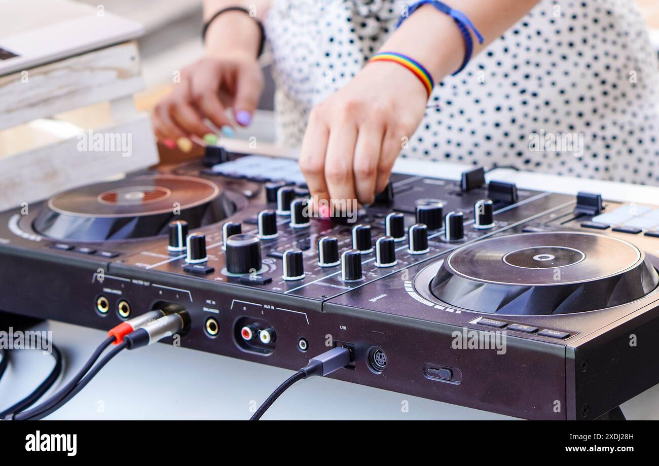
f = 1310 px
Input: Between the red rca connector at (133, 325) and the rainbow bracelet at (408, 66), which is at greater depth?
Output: the rainbow bracelet
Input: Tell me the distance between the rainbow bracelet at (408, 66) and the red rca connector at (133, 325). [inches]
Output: 11.9 inches
